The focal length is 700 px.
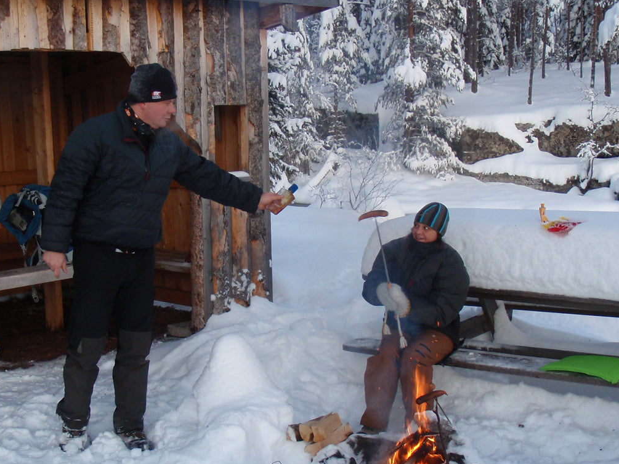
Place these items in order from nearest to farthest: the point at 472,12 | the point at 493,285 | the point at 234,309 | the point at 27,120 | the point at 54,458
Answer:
the point at 54,458 → the point at 493,285 → the point at 234,309 → the point at 27,120 → the point at 472,12

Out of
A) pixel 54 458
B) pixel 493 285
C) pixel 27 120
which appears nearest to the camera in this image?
pixel 54 458

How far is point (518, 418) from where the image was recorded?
465cm

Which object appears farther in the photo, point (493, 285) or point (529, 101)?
point (529, 101)

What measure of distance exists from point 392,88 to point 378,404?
18.1m

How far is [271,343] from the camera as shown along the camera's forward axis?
5516 mm

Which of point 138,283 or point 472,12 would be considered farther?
point 472,12

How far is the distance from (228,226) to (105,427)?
239 centimetres

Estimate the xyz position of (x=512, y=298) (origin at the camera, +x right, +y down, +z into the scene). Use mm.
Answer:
(1453, 482, 5065)

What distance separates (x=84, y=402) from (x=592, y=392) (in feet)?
11.2

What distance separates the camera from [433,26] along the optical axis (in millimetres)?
21211

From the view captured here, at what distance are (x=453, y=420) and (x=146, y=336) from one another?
2110 millimetres

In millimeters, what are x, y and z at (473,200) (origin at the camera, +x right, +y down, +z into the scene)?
(4446, -836, 19251)

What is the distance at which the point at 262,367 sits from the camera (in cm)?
481

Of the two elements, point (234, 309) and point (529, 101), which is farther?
point (529, 101)

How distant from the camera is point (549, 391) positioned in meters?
4.88

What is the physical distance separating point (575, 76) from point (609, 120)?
7708mm

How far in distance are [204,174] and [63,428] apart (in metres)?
1.81

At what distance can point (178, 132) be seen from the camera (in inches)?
238

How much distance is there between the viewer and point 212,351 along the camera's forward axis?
4802 millimetres

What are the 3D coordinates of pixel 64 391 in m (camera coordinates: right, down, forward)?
(-1.49, 0.97, 4.19)

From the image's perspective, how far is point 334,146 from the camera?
23.5 m

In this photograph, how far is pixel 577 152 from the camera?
21.8m
